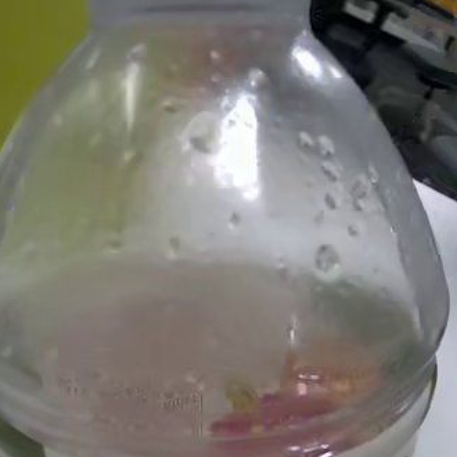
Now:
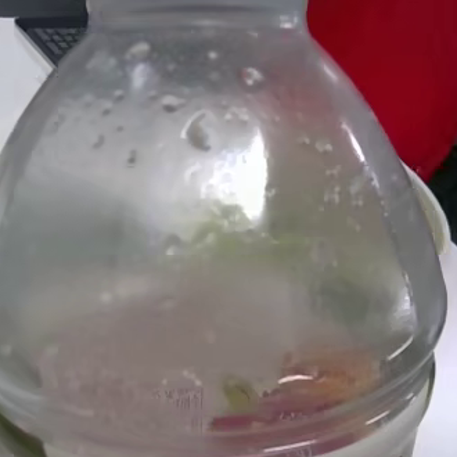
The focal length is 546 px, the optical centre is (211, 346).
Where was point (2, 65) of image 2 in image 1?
out of view
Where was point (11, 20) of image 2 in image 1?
out of view
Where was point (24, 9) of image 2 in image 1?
out of view
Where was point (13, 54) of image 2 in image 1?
out of view
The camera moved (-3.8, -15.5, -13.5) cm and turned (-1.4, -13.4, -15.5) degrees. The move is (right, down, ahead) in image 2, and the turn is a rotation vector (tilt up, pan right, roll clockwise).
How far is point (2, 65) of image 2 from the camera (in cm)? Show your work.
In image 1: out of view, so can't triangulate
Estimated depth ≈ 77.3 cm
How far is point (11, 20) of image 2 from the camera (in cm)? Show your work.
In image 1: out of view, so can't triangulate
Estimated depth ≈ 89.3 cm
